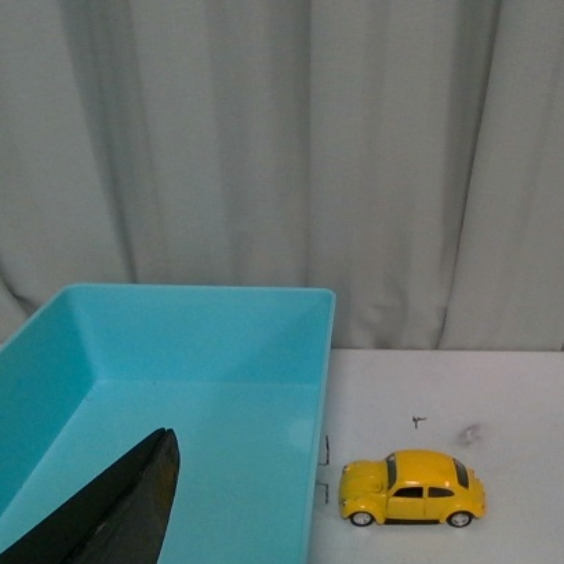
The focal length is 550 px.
With pixel columns counted from the left edge, is the car's column minus the centre column positive or negative? positive
If this image were projected onto a see-through screen, is the plain turquoise box at (113, 363) on the left or right for viewers on the projector's side? left
Which half of the photo could be discarded by mistake without losing the car, right or left? left
